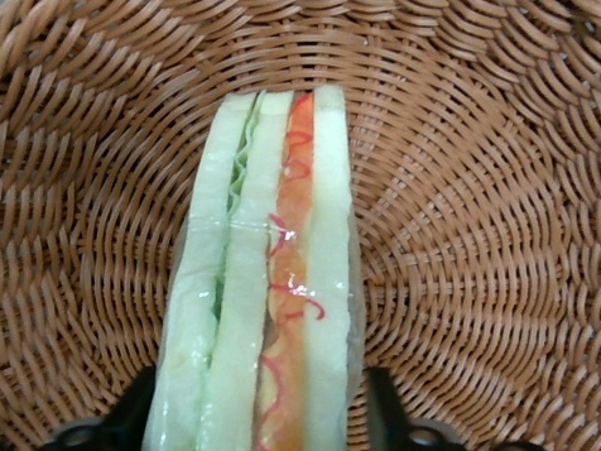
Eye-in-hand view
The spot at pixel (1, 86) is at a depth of 17 centimeters.
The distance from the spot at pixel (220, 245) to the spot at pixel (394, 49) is 11 centimeters.
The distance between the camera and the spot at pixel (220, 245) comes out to 14 centimeters.
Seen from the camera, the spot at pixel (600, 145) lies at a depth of 18 centimeters.
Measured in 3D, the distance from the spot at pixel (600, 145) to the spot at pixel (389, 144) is 8 centimeters.
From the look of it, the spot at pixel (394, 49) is 20 centimeters from the camera.
